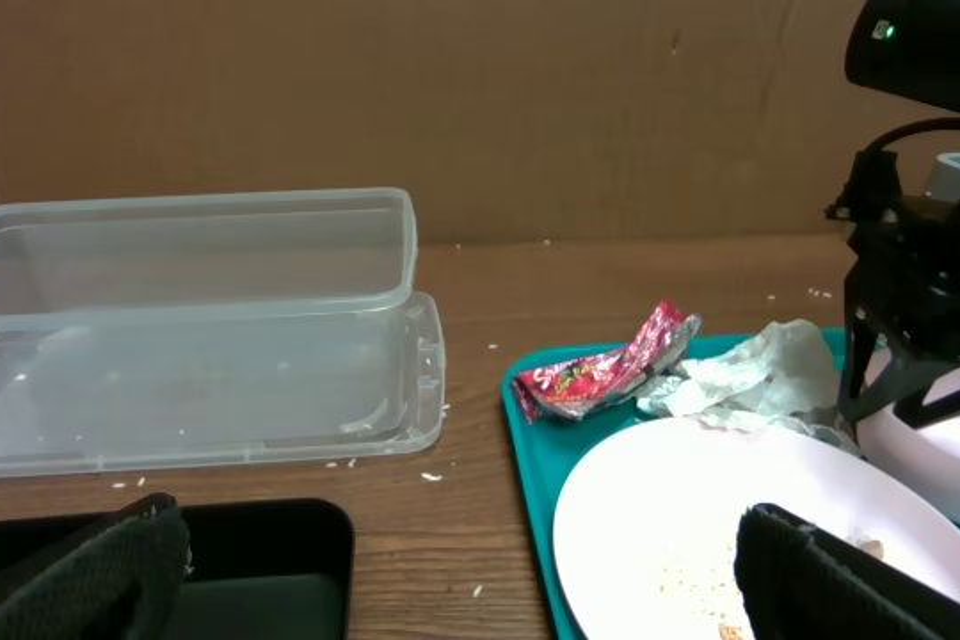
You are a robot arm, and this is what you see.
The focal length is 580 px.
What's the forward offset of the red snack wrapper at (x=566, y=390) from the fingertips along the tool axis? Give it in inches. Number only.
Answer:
9.4
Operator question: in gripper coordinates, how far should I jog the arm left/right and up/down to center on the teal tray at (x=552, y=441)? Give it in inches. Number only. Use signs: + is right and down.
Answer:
(2.1, 5.7)
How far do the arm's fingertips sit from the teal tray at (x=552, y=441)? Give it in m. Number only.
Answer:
0.262
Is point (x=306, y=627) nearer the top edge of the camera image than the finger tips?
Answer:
no
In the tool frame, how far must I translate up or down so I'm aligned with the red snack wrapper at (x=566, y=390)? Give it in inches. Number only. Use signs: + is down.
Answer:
5.0
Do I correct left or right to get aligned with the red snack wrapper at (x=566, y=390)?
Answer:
right
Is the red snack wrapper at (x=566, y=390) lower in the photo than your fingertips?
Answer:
no
